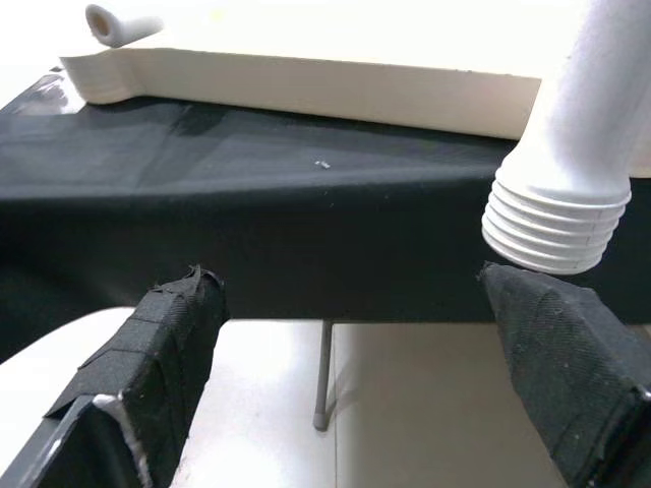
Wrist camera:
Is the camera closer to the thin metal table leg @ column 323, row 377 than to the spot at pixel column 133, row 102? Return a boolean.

false

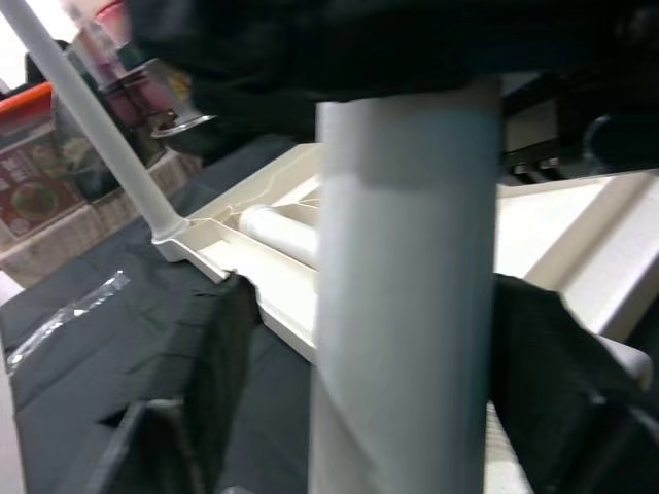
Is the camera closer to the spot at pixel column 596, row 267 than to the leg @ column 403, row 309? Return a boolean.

false

